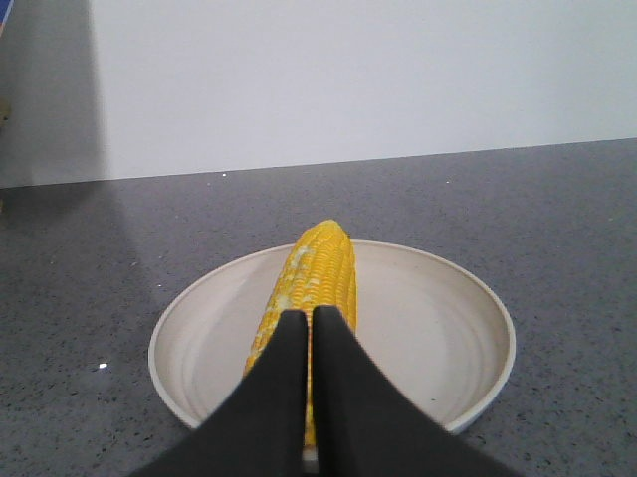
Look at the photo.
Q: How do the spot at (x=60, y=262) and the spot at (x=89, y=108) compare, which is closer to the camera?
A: The spot at (x=60, y=262)
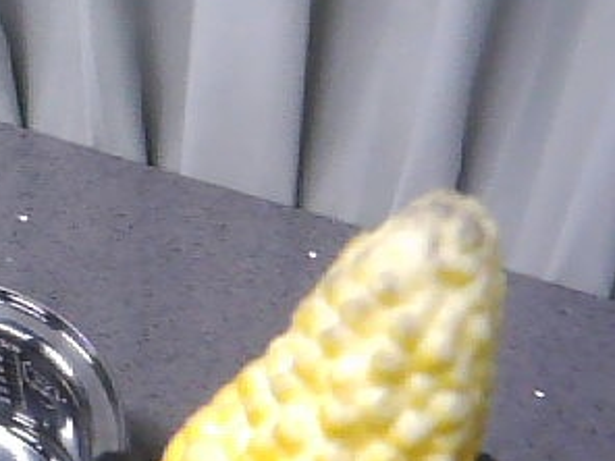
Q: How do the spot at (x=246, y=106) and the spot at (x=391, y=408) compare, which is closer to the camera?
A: The spot at (x=391, y=408)
